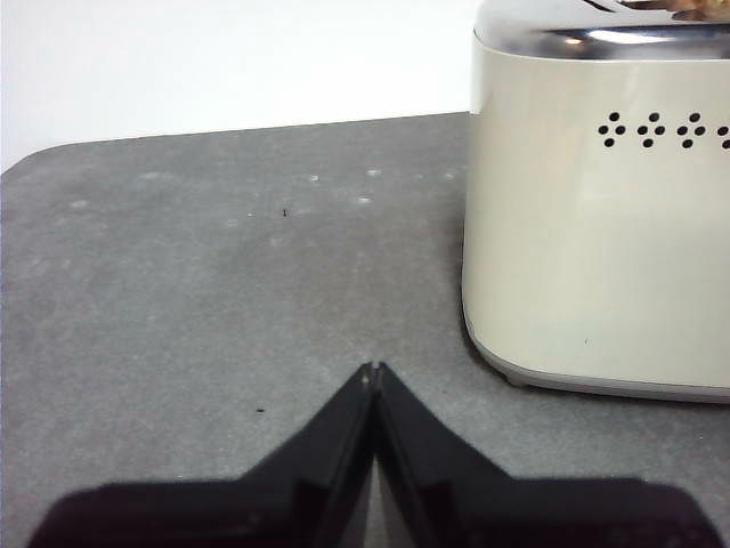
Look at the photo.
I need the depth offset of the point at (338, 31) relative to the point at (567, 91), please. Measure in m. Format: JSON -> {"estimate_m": 0.475}
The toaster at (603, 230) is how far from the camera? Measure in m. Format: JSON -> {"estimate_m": 0.207}
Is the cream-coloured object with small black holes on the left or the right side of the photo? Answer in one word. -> Right
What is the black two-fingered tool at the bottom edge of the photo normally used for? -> Gripping and picking up objects
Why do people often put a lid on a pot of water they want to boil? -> To heat it faster
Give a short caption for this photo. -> Cream appliance on a grey surface
